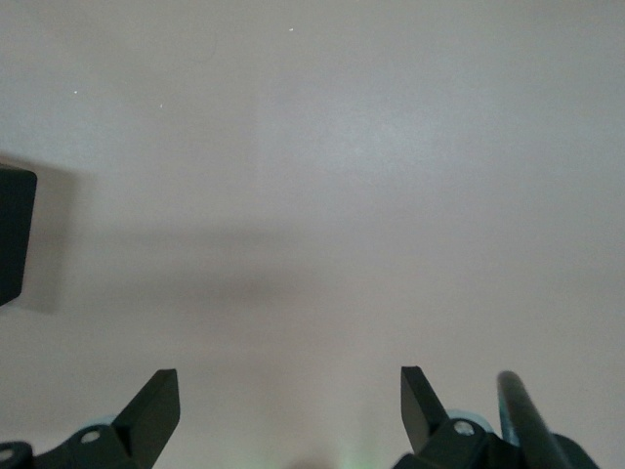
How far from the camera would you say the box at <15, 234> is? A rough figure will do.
60 cm.

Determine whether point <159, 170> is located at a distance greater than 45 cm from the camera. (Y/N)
Y.

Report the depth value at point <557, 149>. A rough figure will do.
63 cm.

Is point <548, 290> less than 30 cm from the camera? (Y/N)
N.

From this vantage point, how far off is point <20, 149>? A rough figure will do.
62 cm.

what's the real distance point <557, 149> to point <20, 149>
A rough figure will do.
89 cm.

